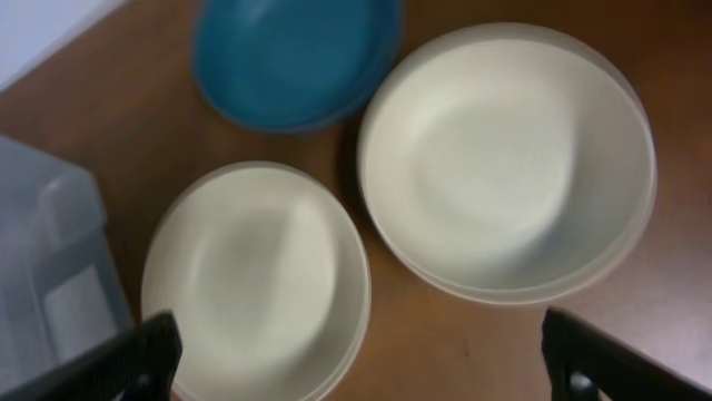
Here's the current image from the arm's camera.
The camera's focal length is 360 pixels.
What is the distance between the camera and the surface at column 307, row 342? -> 31.7 centimeters
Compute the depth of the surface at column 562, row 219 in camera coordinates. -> 29.4 centimeters
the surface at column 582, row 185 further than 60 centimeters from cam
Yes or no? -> no
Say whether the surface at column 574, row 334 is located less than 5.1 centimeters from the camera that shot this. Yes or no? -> no
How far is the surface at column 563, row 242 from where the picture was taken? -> 29.1 centimeters
